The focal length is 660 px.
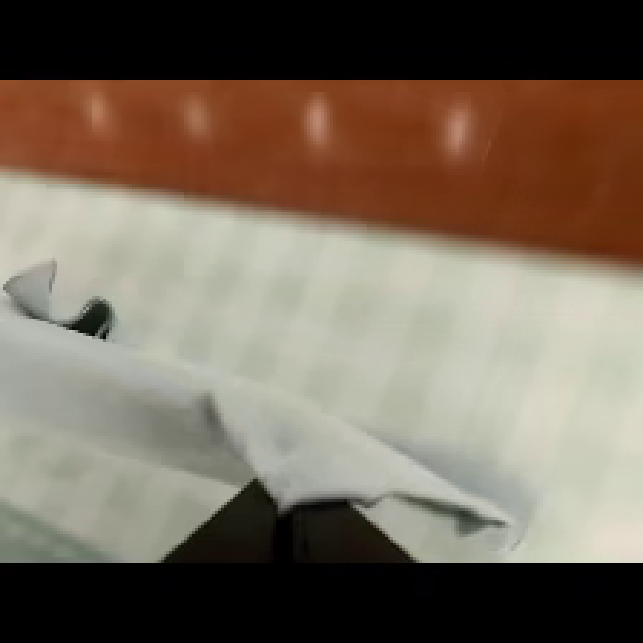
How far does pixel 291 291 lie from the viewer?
0.625m

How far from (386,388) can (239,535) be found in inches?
17.20

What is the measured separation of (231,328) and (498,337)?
0.808 feet

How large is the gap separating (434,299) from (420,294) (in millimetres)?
14

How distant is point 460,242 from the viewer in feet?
1.900

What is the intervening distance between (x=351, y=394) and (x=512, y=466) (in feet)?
0.472

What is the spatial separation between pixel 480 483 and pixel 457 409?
64 millimetres

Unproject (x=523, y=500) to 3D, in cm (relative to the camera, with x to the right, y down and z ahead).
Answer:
(18.5, 10.9, 49.9)

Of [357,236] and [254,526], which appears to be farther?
[357,236]

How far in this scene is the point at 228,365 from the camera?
2.051ft

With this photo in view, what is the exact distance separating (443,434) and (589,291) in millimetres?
162

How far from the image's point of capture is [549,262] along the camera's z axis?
0.541 m

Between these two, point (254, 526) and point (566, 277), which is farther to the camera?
point (566, 277)

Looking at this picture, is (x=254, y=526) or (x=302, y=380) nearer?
(x=254, y=526)

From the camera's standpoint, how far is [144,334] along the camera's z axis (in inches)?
26.61

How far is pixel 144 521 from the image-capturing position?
579 mm

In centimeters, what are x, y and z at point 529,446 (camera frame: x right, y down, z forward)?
(19.6, 7.0, 51.6)

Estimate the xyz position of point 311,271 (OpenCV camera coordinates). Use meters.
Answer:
(0.031, -0.081, 0.622)

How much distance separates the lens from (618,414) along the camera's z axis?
497 millimetres

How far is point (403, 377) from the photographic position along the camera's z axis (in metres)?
0.564

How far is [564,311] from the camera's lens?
1.730ft
